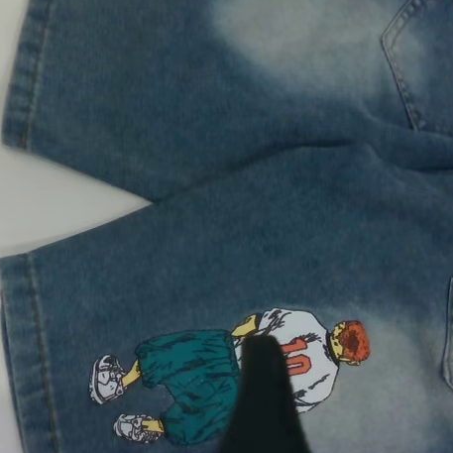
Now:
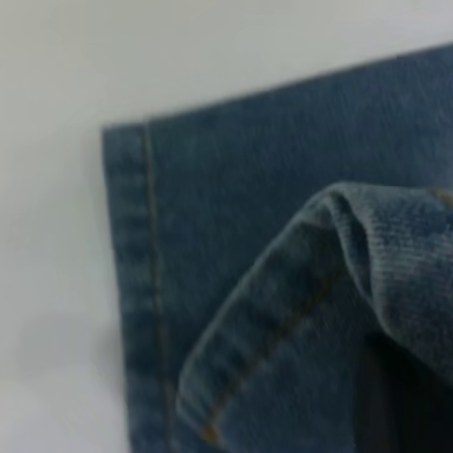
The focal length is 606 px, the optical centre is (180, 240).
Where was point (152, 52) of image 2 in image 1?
out of view
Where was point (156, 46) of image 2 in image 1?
out of view
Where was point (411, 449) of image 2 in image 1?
on the gripper
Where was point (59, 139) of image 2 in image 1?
out of view
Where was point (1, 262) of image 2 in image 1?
out of view
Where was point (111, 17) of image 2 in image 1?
out of view
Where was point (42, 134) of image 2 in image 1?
out of view
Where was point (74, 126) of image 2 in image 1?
out of view
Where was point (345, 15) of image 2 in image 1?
out of view
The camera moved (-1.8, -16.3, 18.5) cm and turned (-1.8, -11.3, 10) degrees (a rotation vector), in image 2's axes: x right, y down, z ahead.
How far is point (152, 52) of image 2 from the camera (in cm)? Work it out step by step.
In image 1: out of view, so can't triangulate
Depth by eye ≈ 24.3 cm
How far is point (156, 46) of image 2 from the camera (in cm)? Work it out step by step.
In image 1: out of view, so can't triangulate
Depth by eye ≈ 24.4 cm
